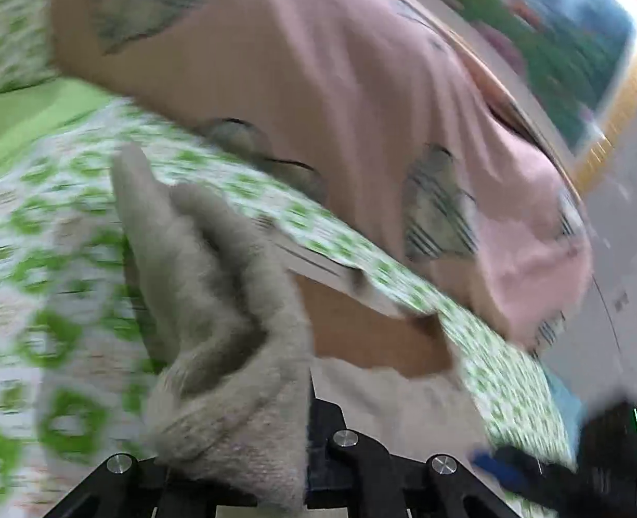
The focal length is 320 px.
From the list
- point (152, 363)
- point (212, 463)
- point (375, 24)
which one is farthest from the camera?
point (375, 24)

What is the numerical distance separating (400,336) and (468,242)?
320 mm

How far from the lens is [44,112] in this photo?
28.0cm

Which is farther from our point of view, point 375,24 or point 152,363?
point 375,24

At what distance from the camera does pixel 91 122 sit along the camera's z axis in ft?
1.056

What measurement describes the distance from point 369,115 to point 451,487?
1.619ft

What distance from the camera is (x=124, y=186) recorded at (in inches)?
6.00

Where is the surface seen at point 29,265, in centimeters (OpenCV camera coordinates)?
(-22.4, -0.2, 17.6)

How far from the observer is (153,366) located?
199 millimetres

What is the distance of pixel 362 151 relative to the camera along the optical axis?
49.2 cm

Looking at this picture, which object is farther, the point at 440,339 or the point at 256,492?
the point at 440,339

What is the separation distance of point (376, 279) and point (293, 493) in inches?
17.92

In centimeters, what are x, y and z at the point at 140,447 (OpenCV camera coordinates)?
(-10.6, 11.3, 14.7)

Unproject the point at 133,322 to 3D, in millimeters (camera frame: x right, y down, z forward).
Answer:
(-140, 46, 212)

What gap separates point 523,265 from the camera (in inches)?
26.87

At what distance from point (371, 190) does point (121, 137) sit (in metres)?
0.392

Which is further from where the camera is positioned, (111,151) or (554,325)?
(554,325)

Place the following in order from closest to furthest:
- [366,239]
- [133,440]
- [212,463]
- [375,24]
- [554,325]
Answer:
[212,463] → [133,440] → [375,24] → [366,239] → [554,325]

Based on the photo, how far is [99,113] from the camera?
13.44 inches

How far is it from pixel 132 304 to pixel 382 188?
43.2cm

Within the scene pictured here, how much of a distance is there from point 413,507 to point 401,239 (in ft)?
1.819

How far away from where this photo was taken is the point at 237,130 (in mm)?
463

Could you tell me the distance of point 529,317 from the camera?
741mm
